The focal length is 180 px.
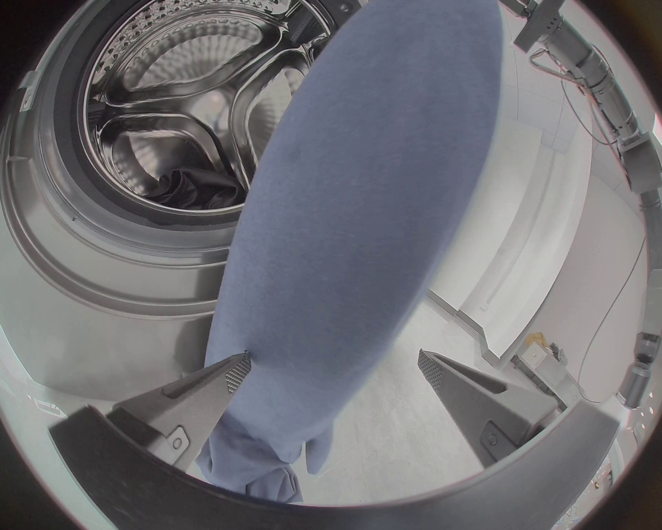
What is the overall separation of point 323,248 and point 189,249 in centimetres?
13.0

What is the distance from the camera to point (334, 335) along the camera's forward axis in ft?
0.288

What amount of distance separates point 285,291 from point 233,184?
0.221 metres

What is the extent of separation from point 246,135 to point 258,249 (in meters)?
0.373

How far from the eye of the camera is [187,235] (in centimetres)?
12.7

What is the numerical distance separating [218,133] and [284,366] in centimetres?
42.2

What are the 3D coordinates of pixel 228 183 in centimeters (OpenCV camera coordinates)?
(-14.6, -11.5, 22.4)

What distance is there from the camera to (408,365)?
0.643m

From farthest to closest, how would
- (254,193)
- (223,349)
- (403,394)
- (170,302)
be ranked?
(403,394), (170,302), (223,349), (254,193)

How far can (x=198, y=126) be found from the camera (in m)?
0.242

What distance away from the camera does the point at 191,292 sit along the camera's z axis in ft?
0.488

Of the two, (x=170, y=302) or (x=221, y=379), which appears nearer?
(x=221, y=379)

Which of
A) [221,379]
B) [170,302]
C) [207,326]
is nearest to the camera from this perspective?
[221,379]

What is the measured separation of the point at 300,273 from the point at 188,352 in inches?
8.59

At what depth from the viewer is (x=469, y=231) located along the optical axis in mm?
1836

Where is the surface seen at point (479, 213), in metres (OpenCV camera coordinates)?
(1.838, -0.620, 1.757)

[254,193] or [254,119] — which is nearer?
[254,193]

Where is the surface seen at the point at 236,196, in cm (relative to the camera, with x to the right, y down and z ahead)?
(-13.1, -9.4, 22.5)

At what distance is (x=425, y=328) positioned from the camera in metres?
1.100

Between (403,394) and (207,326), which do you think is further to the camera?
(403,394)

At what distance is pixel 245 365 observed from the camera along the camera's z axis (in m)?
0.090

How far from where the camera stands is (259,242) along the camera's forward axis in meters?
0.091

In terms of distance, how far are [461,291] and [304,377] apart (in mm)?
2422
